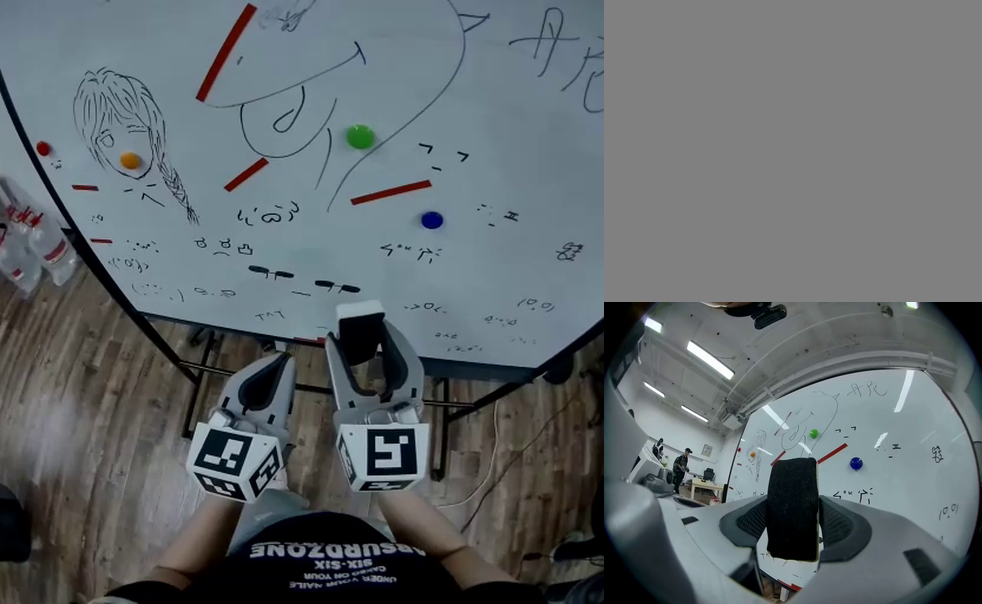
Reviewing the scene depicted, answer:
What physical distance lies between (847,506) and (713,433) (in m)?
5.766

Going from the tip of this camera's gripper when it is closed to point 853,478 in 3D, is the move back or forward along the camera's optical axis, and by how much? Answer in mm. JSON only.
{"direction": "forward", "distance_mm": 76}

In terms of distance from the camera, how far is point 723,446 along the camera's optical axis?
3912 millimetres

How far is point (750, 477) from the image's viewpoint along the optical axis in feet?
1.232

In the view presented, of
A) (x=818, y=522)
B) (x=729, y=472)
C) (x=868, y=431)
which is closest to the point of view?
(x=818, y=522)

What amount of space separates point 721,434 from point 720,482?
2.660 metres

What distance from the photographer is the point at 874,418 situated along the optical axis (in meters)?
0.194

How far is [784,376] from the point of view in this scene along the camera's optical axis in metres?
1.571

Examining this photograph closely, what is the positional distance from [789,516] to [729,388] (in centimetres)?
317.3

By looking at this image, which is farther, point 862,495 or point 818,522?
point 862,495

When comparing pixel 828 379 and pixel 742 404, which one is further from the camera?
pixel 742 404

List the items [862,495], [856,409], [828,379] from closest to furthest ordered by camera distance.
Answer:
[862,495] → [856,409] → [828,379]

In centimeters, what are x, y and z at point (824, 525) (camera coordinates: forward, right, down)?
(8.1, 3.4, 8.3)

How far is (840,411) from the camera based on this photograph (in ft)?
0.855

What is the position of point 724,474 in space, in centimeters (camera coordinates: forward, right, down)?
(277.8, -260.6, 83.3)

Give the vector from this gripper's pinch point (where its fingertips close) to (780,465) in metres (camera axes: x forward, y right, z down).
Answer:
(0.004, -0.010, -0.037)

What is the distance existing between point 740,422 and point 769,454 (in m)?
3.124

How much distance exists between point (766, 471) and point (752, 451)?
0.480 feet

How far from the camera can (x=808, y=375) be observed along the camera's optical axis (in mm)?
1155

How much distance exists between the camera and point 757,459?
0.391 meters

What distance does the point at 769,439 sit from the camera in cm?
39.8

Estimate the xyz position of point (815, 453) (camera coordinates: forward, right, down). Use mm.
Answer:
(258, 64, 3)

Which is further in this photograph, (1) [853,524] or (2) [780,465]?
(2) [780,465]

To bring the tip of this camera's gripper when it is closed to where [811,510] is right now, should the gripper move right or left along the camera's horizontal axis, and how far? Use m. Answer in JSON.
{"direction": "right", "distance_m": 0.025}

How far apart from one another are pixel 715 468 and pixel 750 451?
4953 millimetres

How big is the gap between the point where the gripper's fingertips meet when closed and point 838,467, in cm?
15.9

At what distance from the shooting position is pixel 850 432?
22.4 centimetres
